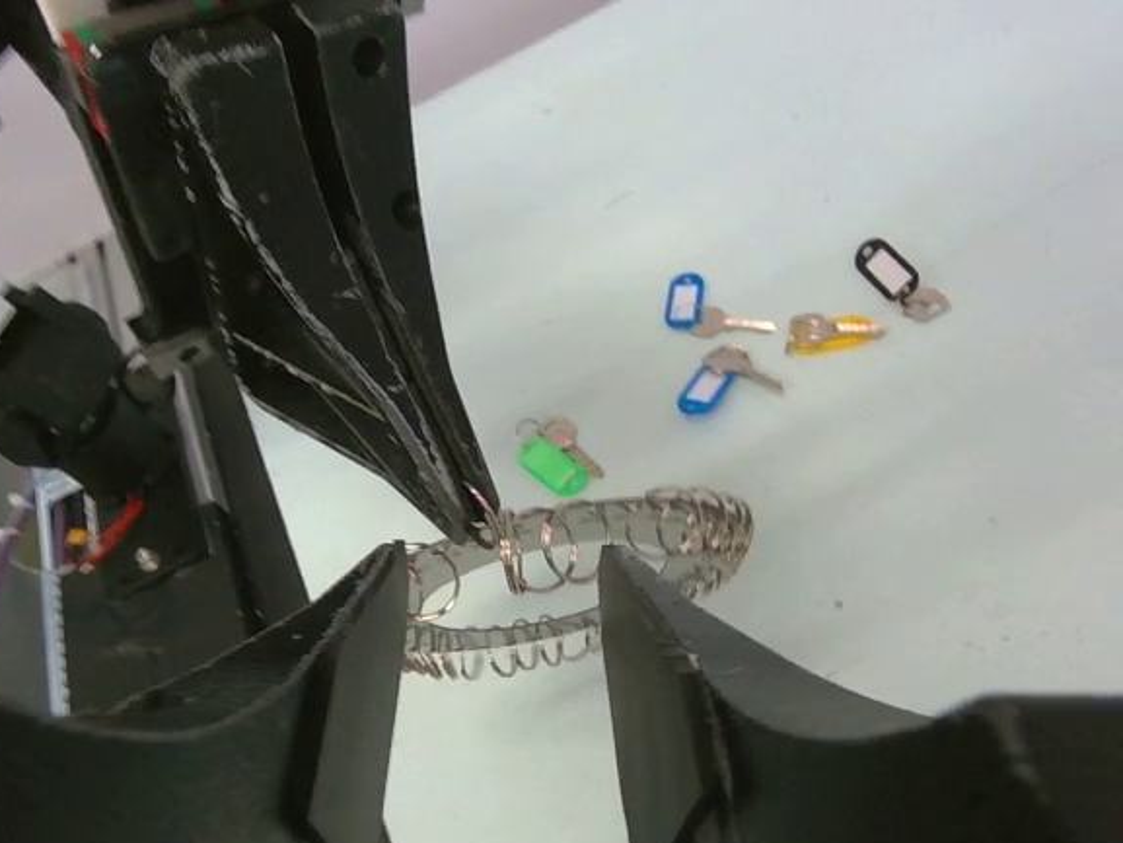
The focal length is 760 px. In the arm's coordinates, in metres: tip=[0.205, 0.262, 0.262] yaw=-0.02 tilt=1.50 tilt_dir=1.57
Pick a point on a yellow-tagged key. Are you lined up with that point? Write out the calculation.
Yellow-tagged key: at (814, 331)
Going straight down, the gripper lands at: (644, 810)
Gap right in the picture: about 0.128 m
Gap up in the picture: about 0.256 m
Picture right, in the arm's axes = (cos(yaw), sin(yaw)) = (cos(-0.02), sin(-0.02)) = (1.000, -0.020)
Picture up, in the arm's axes = (-sin(yaw), cos(yaw)) = (0.020, 1.000)
Move = gap right * picture right + gap up * picture up = 0.128 * (1.000, -0.020) + 0.256 * (0.020, 1.000) = (0.133, 0.253) m
Goal = tip + move = (0.205, 0.262) + (0.133, 0.253) = (0.338, 0.515) m
Length of the move = sqrt(0.133^2 + 0.253^2) = 0.286 m
Lined up (within 0.02 m)? 0.286 >= 0.02, so no
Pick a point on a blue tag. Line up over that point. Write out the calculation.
Blue tag: at (688, 291)
Going straight down, the gripper lands at: (644, 810)
Gap right in the picture: about 0.061 m
Gap up in the picture: about 0.307 m
Picture right, in the arm's axes = (cos(yaw), sin(yaw)) = (cos(-0.02), sin(-0.02)) = (1.000, -0.020)
Picture up, in the arm's axes = (-sin(yaw), cos(yaw)) = (0.020, 1.000)
Move = gap right * picture right + gap up * picture up = 0.061 * (1.000, -0.020) + 0.307 * (0.020, 1.000) = (0.067, 0.306) m
Goal = tip + move = (0.205, 0.262) + (0.067, 0.306) = (0.272, 0.568) m
Length of the move = sqrt(0.067^2 + 0.306^2) = 0.313 m
Lined up before the move (within 0.02 m)? 0.313 >= 0.02, so no
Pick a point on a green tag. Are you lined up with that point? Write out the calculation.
Green tag: at (545, 462)
Going straight down, the gripper lands at: (644, 810)
Gap right in the picture: about -0.038 m
Gap up in the picture: about 0.191 m
Picture right, in the arm's axes = (cos(yaw), sin(yaw)) = (cos(-0.02), sin(-0.02)) = (1.000, -0.020)
Picture up, in the arm's axes = (-sin(yaw), cos(yaw)) = (0.020, 1.000)
Move = gap right * picture right + gap up * picture up = -0.038 * (1.000, -0.020) + 0.191 * (0.020, 1.000) = (-0.034, 0.192) m
Goal = tip + move = (0.205, 0.262) + (-0.034, 0.192) = (0.171, 0.454) m
Length of the move = sqrt((-0.034)^2 + 0.192^2) = 0.195 m
Lined up (within 0.02 m)? 0.195 >= 0.02, so no
